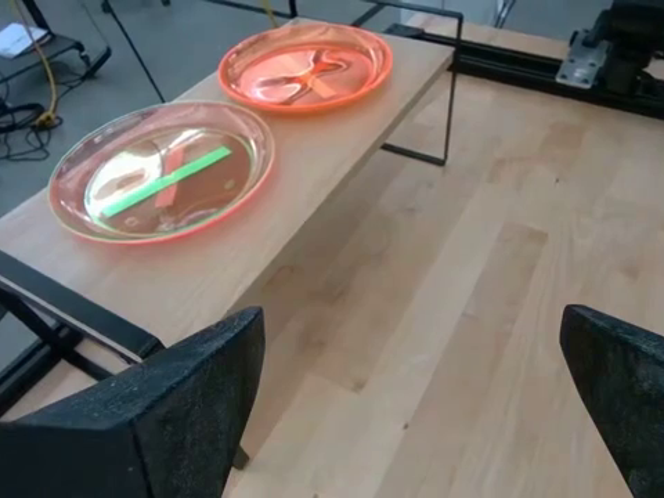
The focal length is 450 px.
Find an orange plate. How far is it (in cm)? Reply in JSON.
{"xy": [305, 68], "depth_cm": 42.0}
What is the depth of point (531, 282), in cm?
43.7
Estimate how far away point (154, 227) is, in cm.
28.7
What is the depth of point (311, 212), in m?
0.303
